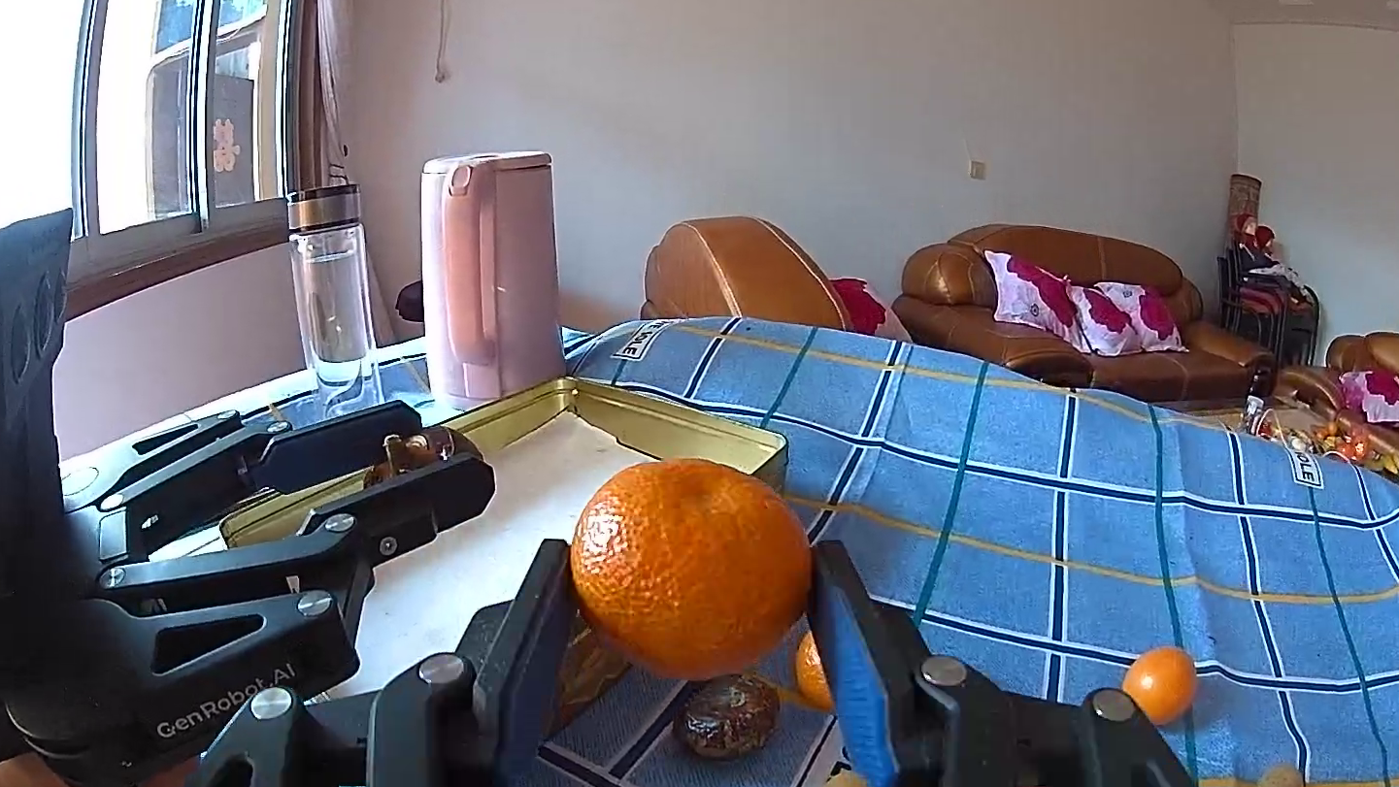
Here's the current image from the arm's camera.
the large orange at (688, 553) real width:
4.4 cm
the smaller orange at (1163, 680) camera distance:
17.5 cm
depth at the large orange at (688, 553):
9.9 cm
true distance the smaller orange at (1163, 680) to the blue checked cloth at (1060, 536):
15.7 cm
distance camera to the blue checked cloth:
32.4 cm
